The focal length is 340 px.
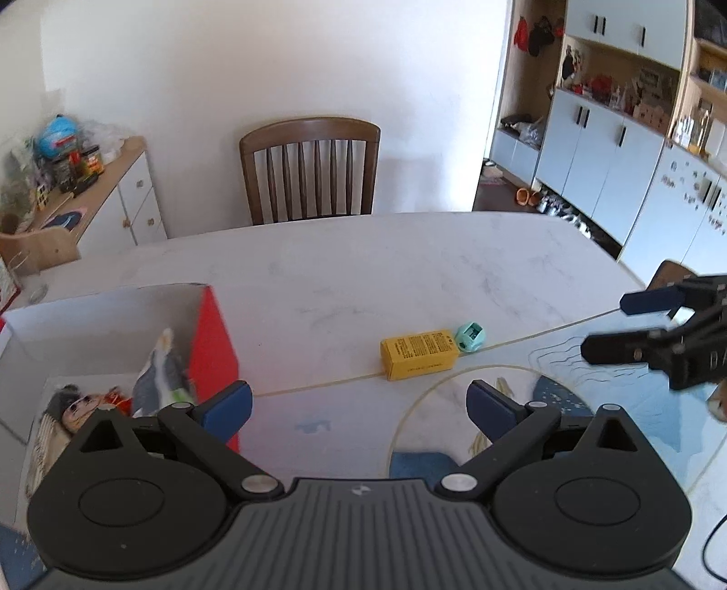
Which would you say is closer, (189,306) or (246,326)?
(189,306)

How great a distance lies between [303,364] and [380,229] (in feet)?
0.904

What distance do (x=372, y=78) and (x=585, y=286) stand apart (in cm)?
93.8

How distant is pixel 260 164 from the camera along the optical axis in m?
0.988

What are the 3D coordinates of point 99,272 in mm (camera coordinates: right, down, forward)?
(-422, -50, 432)

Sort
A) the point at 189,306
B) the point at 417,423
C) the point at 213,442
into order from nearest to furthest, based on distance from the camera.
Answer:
the point at 213,442
the point at 189,306
the point at 417,423

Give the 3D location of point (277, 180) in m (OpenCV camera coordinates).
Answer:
(-0.271, -0.406, 1.056)

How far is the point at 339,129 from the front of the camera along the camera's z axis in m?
0.979

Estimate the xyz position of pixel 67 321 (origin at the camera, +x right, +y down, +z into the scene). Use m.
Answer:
(-0.292, 0.019, 0.246)

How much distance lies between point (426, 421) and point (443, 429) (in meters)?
0.018

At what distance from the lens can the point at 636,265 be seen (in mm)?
1615

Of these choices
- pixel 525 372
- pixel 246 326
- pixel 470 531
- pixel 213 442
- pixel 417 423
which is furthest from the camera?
pixel 246 326

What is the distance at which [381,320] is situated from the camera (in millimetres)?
391

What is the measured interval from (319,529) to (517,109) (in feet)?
11.220

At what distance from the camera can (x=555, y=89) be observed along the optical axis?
1.835 metres

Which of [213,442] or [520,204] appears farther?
[520,204]

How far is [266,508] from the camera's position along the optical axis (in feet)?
0.167

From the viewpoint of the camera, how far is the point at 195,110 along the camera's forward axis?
862 mm

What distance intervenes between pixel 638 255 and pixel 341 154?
1.890 meters

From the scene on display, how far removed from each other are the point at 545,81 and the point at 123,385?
332.9 cm

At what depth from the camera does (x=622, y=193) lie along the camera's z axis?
160.0 centimetres

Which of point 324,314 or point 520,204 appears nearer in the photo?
point 324,314

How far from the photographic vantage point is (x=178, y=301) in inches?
10.24
